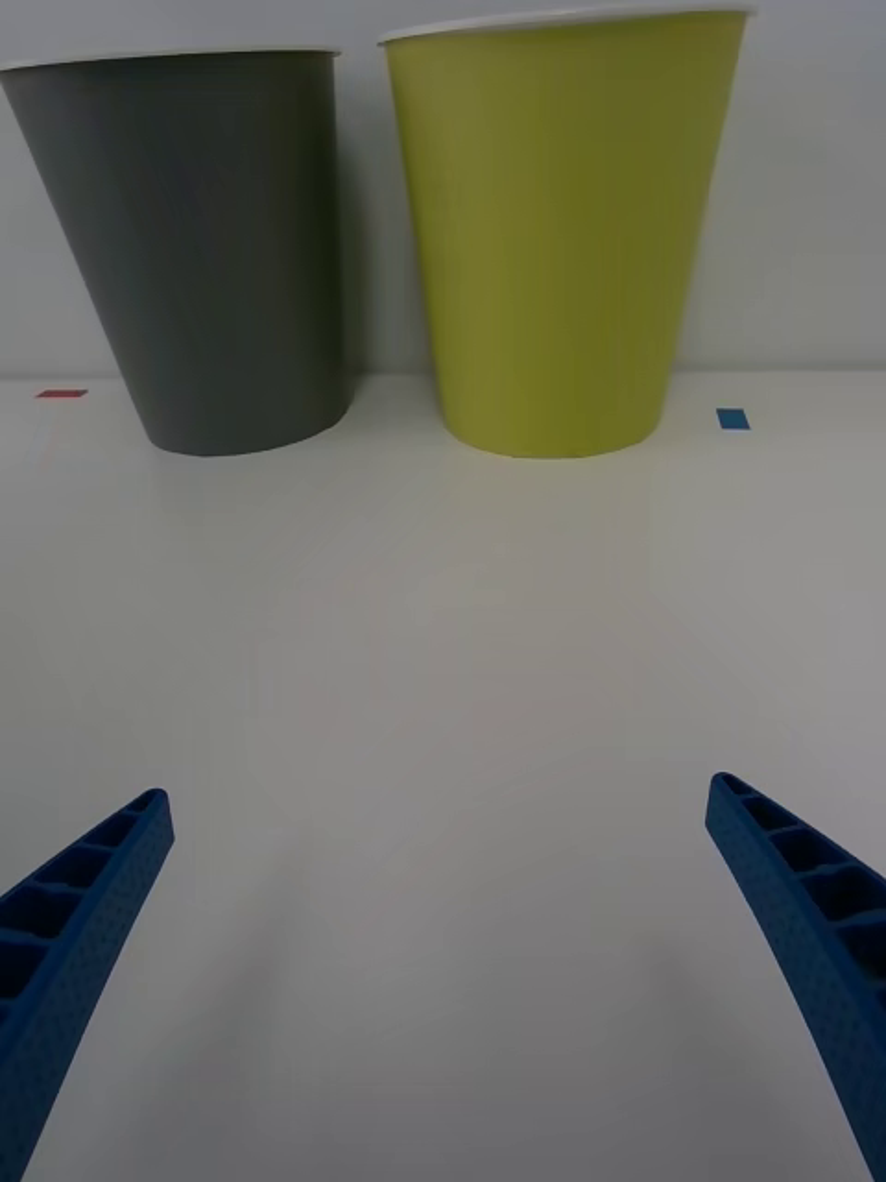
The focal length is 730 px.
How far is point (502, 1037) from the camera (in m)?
0.187
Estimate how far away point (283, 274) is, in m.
0.458
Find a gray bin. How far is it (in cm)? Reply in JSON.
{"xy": [207, 261], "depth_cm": 43.2}
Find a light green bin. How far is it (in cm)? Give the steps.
Location: (560, 242)
Endpoints: (565, 15), (583, 456)
Apparent size = √((583 - 565)² + (456 - 15)²) = 441 px
Actual size ≈ 22.9 cm
Distance = focal length × actual size / apparent size = 730 × 22.9 / 441 = 37.9 cm
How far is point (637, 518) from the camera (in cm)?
40.3
